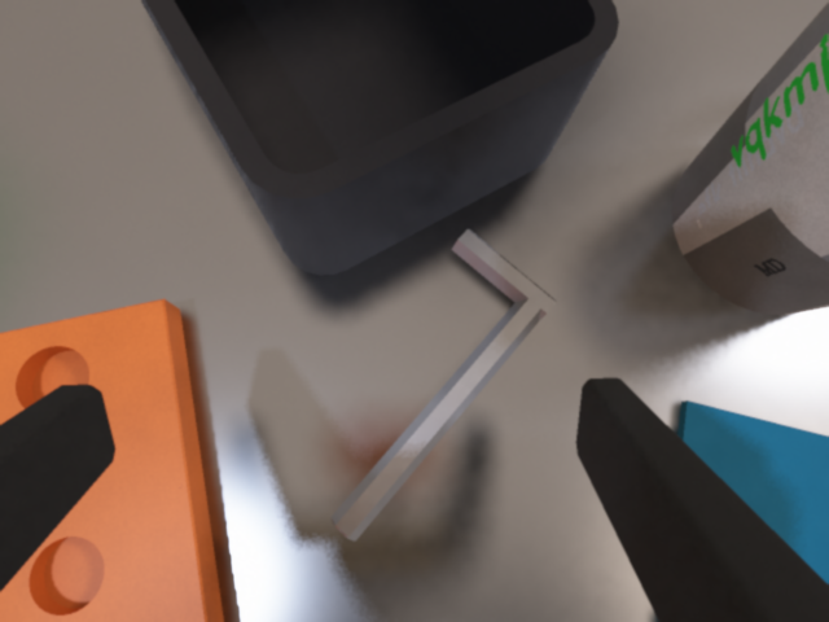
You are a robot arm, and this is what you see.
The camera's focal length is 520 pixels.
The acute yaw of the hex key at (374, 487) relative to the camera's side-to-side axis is 49°.
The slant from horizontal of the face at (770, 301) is 84°.
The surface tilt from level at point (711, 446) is 0°.
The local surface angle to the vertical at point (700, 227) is 6°.
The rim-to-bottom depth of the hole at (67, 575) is 6 millimetres.
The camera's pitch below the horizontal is 75°.
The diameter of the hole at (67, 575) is 17 millimetres.
